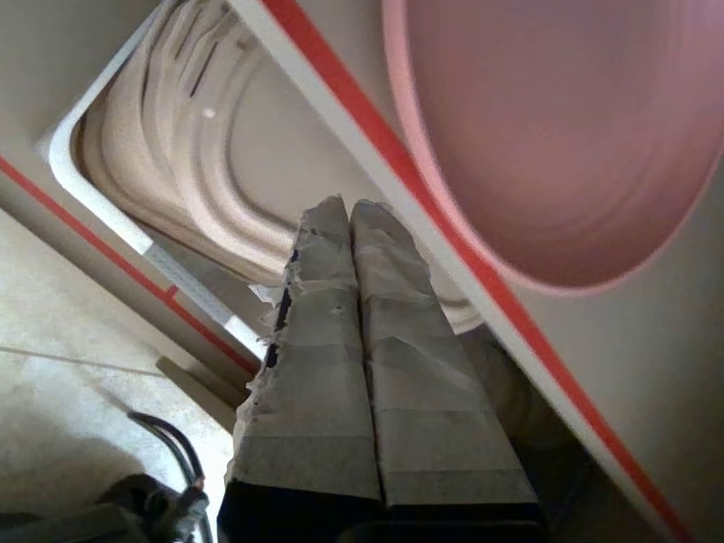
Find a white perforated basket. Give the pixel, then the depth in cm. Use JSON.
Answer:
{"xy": [108, 196], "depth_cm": 36.0}

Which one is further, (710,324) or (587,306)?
(710,324)

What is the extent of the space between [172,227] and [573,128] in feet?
0.810

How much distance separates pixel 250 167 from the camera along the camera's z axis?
27.7 cm

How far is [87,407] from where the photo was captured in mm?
633

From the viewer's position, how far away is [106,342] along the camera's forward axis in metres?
0.632

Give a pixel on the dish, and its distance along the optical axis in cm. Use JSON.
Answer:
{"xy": [569, 90], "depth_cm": 24.0}

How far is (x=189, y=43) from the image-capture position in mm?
264

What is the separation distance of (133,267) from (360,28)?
17.15 inches

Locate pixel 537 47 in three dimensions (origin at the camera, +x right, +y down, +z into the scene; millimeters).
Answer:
(62, -81, 225)

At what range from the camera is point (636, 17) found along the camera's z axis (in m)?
0.258

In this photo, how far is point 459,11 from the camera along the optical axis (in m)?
0.193

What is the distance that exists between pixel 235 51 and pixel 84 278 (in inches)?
12.70

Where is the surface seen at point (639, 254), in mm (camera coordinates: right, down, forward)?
(109, -7, 253)

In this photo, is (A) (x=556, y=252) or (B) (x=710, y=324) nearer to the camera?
(A) (x=556, y=252)

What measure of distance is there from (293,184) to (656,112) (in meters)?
0.161

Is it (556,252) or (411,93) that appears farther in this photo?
(556,252)

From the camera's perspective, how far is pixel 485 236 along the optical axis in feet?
0.663

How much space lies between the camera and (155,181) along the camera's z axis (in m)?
0.337
